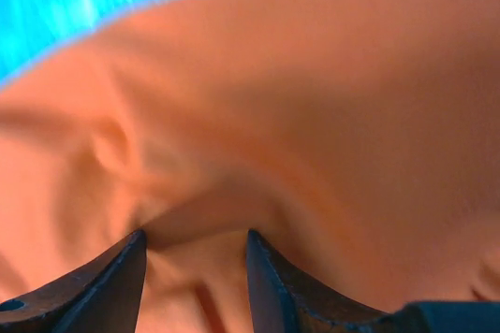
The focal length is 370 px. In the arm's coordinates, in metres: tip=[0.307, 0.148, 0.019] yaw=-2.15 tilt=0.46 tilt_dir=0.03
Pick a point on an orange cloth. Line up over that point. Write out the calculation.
Orange cloth: at (316, 110)
Spot straight below the gripper: (196, 237)
Gap right in the image ≈ 0.040 m
Gap up in the image ≈ 0.055 m
Image right, in the arm's axes = (cos(yaw), sin(yaw)) = (cos(-2.15), sin(-2.15)) = (-0.547, -0.837)
Image up, in the arm's axes = (-sin(yaw), cos(yaw)) = (0.837, -0.547)
Move = gap right · image right + gap up · image up = 0.040 · (-0.547, -0.837) + 0.055 · (0.837, -0.547) = (0.024, -0.064) m
New position = tip + move = (0.307, 0.148) + (0.024, -0.064) = (0.331, 0.084) m
Distance to move = √(0.024² + (-0.064)²) = 0.068 m
Already lined up (within 0.02 m)? 0.068 ≥ 0.02, so no
